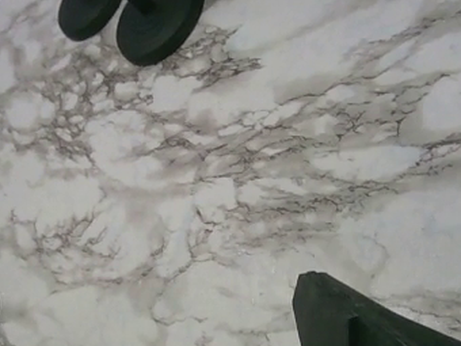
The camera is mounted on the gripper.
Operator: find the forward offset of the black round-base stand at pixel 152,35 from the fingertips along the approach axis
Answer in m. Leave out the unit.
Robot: 0.403
